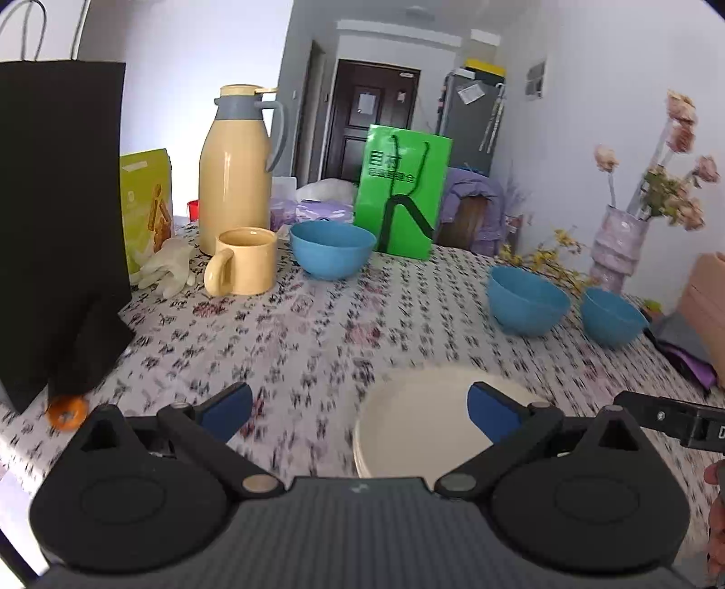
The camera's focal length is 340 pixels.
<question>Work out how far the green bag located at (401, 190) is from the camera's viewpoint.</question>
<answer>66.8 cm</answer>
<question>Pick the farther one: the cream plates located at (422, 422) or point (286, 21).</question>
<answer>point (286, 21)</answer>
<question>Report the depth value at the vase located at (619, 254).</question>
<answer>63.2 cm</answer>
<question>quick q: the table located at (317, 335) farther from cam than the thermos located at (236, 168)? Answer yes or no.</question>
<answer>no</answer>
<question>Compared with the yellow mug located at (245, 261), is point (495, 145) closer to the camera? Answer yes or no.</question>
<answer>no</answer>
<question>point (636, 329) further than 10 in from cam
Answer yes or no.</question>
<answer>yes</answer>
